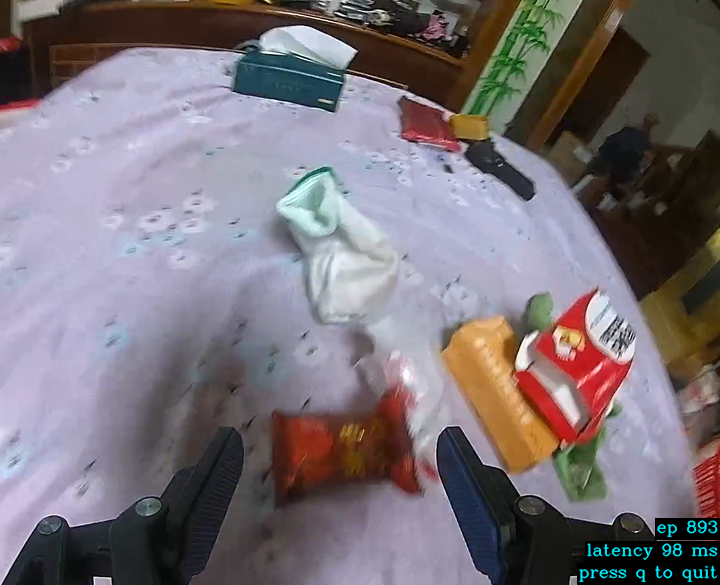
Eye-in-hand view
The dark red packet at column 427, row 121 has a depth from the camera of 50 cm.
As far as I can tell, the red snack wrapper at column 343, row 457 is 15 cm from the camera.
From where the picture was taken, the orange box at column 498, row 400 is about 21 cm away.
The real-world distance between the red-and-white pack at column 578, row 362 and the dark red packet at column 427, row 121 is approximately 42 cm.
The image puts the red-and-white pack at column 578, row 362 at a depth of 20 cm.
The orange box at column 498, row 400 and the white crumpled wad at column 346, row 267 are 13 cm apart.
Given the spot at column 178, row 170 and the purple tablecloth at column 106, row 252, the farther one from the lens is the spot at column 178, row 170.
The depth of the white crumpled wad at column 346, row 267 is 22 cm.
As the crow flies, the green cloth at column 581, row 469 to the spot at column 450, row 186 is 33 cm.
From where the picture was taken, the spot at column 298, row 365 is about 21 cm away.
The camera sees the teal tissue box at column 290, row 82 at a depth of 42 cm.
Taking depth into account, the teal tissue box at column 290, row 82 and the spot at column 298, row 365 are 38 cm apart.
